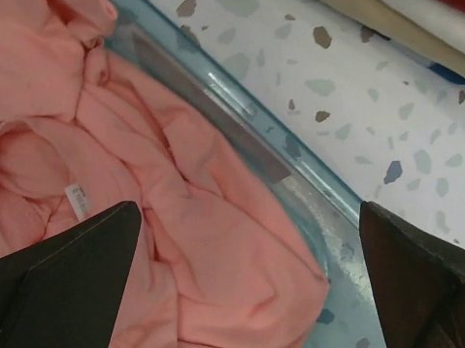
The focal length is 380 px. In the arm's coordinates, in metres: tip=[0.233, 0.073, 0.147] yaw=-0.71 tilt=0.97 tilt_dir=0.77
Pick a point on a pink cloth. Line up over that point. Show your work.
Pink cloth: at (226, 288)
Spot straight below the gripper: (231, 203)
Gap right in the picture: about -0.003 m
Gap up in the picture: about -0.057 m
Picture right, in the arm's axes = (cos(yaw), sin(yaw)) = (cos(-0.71), sin(-0.71)) = (0.758, -0.652)
Picture up, in the arm's axes = (-sin(yaw), cos(yaw)) = (0.652, 0.758)
Move = gap right * picture right + gap up * picture up = -0.003 * (0.758, -0.652) + (-0.057) * (0.652, 0.758) = (-0.039, -0.041) m
Target = tip + move = (0.233, 0.073) + (-0.039, -0.041) = (0.194, 0.032) m
Distance to move = sqrt((-0.039)^2 + (-0.041)^2) = 0.057 m
Lined up before moving (within 0.02 m)? 0.057 >= 0.02, so no
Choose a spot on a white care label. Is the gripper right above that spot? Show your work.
White care label: at (75, 193)
Spot straight below the gripper: (231, 203)
Gap right in the picture: about -0.100 m
Gap up in the picture: about 0.005 m
Picture right, in the arm's axes = (cos(yaw), sin(yaw)) = (cos(-0.71), sin(-0.71)) = (0.758, -0.652)
Picture up, in the arm's axes = (-sin(yaw), cos(yaw)) = (0.652, 0.758)
Move = gap right * picture right + gap up * picture up = -0.100 * (0.758, -0.652) + 0.005 * (0.652, 0.758) = (-0.073, 0.069) m
Target = tip + move = (0.233, 0.073) + (-0.073, 0.069) = (0.160, 0.142) m
Distance to move = sqrt((-0.073)^2 + 0.069^2) = 0.100 m
Lined up (within 0.02 m)? 0.100 >= 0.02, so no
